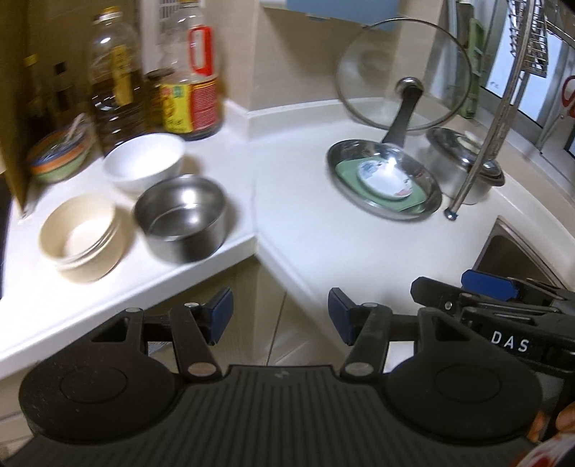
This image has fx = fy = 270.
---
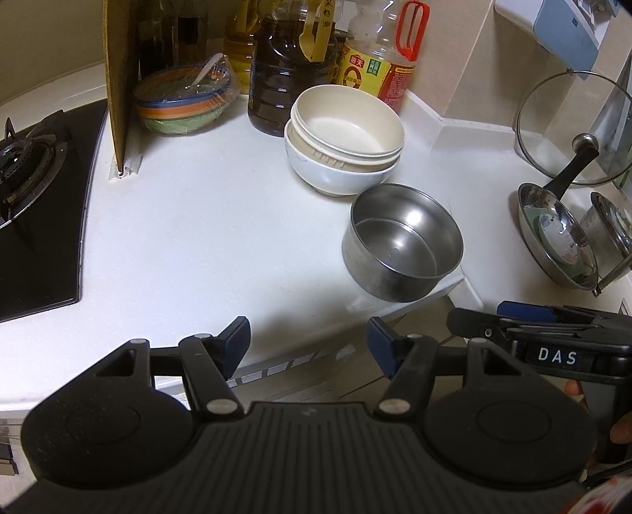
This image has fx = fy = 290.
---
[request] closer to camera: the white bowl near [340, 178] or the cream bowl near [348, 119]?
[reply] white bowl
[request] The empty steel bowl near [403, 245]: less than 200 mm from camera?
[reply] no
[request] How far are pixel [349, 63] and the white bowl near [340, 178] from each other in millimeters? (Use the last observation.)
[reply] 225
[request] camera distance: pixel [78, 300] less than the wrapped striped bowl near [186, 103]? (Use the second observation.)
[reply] yes
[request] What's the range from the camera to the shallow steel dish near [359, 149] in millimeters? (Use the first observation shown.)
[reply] 470
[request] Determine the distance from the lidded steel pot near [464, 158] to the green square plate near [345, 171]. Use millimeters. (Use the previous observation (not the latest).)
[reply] 229
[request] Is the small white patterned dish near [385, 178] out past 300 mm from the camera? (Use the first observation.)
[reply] yes
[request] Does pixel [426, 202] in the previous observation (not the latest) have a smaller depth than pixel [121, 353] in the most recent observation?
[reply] no
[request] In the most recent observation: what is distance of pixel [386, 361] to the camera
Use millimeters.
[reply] 105
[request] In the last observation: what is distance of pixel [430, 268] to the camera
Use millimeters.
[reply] 281
